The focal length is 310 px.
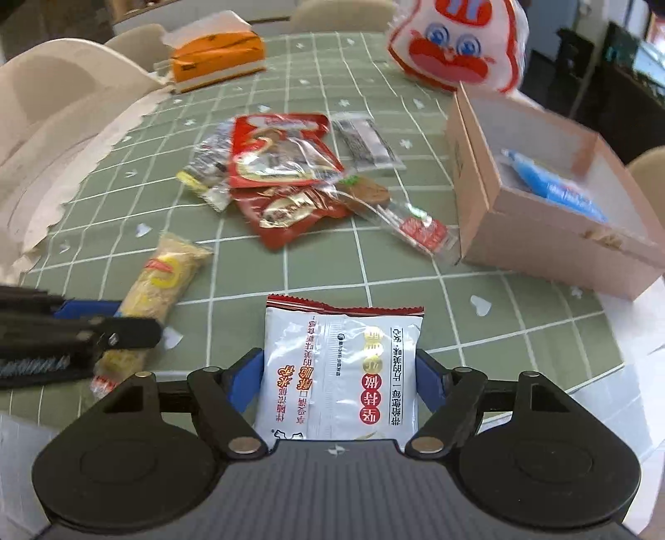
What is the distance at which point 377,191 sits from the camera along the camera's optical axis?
23.5 centimetres

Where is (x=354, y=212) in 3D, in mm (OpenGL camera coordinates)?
(14, 52, -231)

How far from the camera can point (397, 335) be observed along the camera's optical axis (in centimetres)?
12.9

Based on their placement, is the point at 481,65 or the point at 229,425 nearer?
the point at 229,425

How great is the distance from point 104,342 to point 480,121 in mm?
383

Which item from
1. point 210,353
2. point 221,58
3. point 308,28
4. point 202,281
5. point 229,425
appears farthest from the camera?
point 308,28

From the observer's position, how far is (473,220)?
0.639 ft

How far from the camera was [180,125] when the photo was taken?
32.9cm

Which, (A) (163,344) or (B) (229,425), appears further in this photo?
(A) (163,344)

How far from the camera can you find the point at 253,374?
0.370ft

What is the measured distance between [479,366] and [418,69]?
0.435m

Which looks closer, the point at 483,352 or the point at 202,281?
the point at 483,352

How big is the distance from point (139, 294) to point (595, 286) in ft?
1.120

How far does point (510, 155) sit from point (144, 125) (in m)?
0.468

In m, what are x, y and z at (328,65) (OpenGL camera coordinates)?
(-0.014, 0.374, -0.443)

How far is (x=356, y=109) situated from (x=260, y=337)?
0.299 meters

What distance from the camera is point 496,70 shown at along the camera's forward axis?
0.327 metres

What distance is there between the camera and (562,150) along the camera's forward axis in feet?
0.915

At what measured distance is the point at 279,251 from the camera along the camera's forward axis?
0.694ft

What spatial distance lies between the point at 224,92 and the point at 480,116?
359mm

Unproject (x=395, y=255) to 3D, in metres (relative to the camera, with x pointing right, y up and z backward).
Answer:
(0.041, 0.017, -0.211)

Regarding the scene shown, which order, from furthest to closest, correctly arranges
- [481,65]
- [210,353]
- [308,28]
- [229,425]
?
[308,28] > [481,65] > [210,353] > [229,425]

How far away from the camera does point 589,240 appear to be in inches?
6.37
